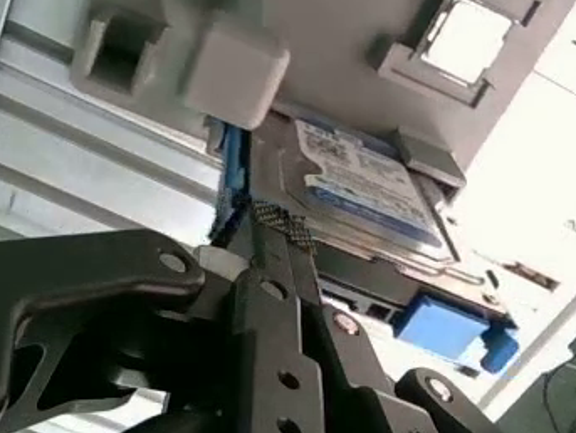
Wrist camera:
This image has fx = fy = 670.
> Camera distance of the spot at pixel (499, 378)?
A. 46 centimetres
B. 23 centimetres
A.
> What's the depth to the spot at pixel (42, 138)?
A. 37 centimetres
B. 23 centimetres
C. 58 centimetres
D. 91 centimetres
A.
> Quick one: depth of the spot at pixel (555, 59)?
A. 36 centimetres
B. 51 centimetres
A.
> Say which is nearer to the lens: the spot at pixel (429, 31) or the spot at pixel (68, 336).
A. the spot at pixel (429, 31)
B. the spot at pixel (68, 336)
B.
> Please compute the straight-line distance between the spot at pixel (499, 378) and the spot at pixel (445, 86).
A. 22 centimetres
B. 10 centimetres
A.
> Give the 3D distance separating the spot at pixel (555, 59) and the spot at pixel (429, 31).
A. 5 centimetres
B. 3 centimetres
C. 8 centimetres
C.
> Give the depth of the spot at pixel (445, 86) relative to the camera.
A. 368 centimetres
B. 168 centimetres
C. 76 centimetres
D. 35 centimetres
D.
> Range to the spot at pixel (4, 301)?
A. 5 centimetres
B. 8 centimetres
B.
